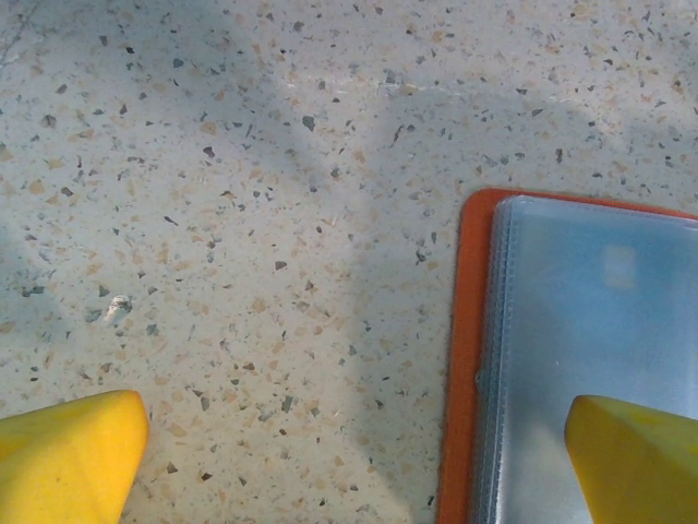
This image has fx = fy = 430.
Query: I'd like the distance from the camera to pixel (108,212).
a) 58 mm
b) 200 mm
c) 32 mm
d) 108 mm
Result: d
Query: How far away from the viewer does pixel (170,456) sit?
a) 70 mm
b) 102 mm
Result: b
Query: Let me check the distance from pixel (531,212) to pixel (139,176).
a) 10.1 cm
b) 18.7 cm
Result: a
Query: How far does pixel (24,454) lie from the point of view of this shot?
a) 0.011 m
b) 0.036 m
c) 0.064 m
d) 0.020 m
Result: c
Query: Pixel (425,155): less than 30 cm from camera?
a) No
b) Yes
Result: b
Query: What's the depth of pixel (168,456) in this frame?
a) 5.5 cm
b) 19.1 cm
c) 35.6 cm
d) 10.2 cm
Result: d
